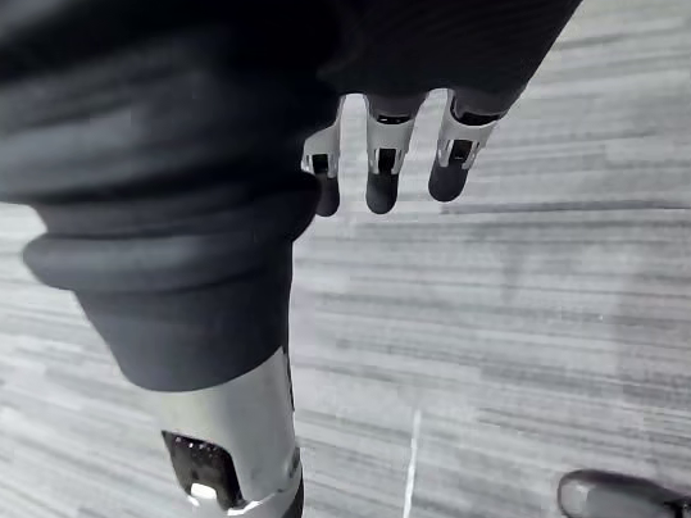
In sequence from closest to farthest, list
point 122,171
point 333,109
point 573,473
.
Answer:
point 122,171 < point 333,109 < point 573,473

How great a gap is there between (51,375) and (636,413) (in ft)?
3.534

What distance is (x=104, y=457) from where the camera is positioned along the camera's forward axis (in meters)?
0.710

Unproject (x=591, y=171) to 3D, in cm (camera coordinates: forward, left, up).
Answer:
(57.7, -34.8, 12.4)

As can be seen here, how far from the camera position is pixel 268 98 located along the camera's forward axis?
47 millimetres

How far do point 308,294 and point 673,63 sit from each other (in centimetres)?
64.3

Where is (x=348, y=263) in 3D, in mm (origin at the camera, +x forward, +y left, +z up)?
(668, -4, -8)

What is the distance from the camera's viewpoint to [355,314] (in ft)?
2.076

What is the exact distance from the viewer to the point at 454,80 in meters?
0.078

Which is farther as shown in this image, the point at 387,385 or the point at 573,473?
the point at 387,385

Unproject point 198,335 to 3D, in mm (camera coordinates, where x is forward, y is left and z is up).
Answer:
(55, 22, -11)

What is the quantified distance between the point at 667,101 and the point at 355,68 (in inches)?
27.72

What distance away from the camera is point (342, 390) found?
59.6 centimetres

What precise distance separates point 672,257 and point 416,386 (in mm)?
367

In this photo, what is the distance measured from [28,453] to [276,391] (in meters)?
1.058

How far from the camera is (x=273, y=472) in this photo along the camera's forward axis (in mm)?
71

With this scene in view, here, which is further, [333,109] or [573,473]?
[573,473]

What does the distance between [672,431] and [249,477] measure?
1.877ft

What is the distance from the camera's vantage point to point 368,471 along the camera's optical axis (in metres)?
0.544

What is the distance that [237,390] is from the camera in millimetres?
61

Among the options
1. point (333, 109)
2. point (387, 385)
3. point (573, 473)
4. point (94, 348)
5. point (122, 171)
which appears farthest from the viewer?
point (94, 348)

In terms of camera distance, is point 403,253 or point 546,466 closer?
point 546,466

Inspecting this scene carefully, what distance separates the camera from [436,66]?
0.233 ft
